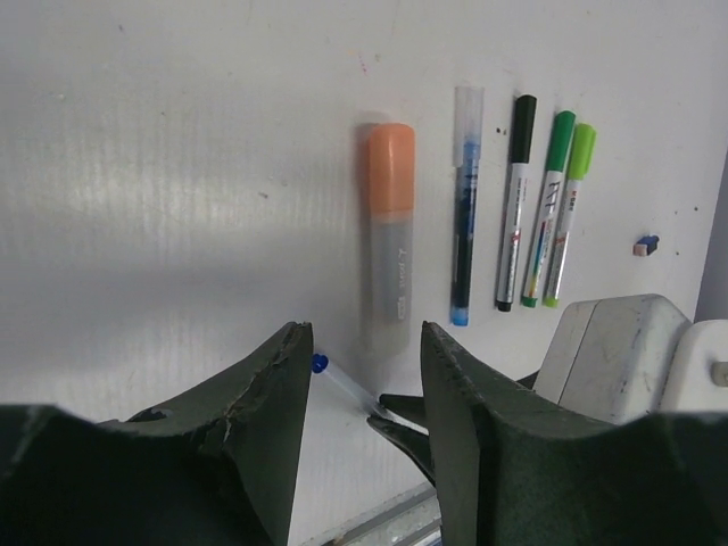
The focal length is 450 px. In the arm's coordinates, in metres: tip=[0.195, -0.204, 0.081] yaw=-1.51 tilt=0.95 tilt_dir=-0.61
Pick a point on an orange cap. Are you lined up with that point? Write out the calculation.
Orange cap: at (390, 139)
Spot straight below the gripper: (269, 296)
Gap right in the image ~ 0.053 m
Gap up in the image ~ 0.069 m
Image right, in the arm's axes = (cos(yaw), sin(yaw)) = (cos(-1.51), sin(-1.51)) = (0.061, -0.998)
Image up, in the arm's axes = (-sin(yaw), cos(yaw)) = (0.998, 0.061)
Move = gap right * image right + gap up * image up = 0.053 * (0.061, -0.998) + 0.069 * (0.998, 0.061) = (0.072, -0.049) m
New position = tip + move = (0.195, -0.204) + (0.072, -0.049) = (0.267, -0.253) m
Distance to move = sqrt(0.072**2 + (-0.049)**2) = 0.087 m
Lined up (within 0.02 m)? 0.087 >= 0.02, so no
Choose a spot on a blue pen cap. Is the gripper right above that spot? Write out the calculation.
Blue pen cap: at (469, 97)
Spot straight below the gripper: (269, 296)
Gap right in the image ~ 0.125 m
Gap up in the image ~ 0.099 m
Image right, in the arm's axes = (cos(yaw), sin(yaw)) = (cos(-1.51), sin(-1.51)) = (0.061, -0.998)
Image up, in the arm's axes = (-sin(yaw), cos(yaw)) = (0.998, 0.061)
Move = gap right * image right + gap up * image up = 0.125 * (0.061, -0.998) + 0.099 * (0.998, 0.061) = (0.106, -0.119) m
New position = tip + move = (0.195, -0.204) + (0.106, -0.119) = (0.301, -0.323) m
Distance to move = sqrt(0.106**2 + (-0.119)**2) = 0.159 m
Lined up (within 0.02 m)? 0.159 >= 0.02, so no
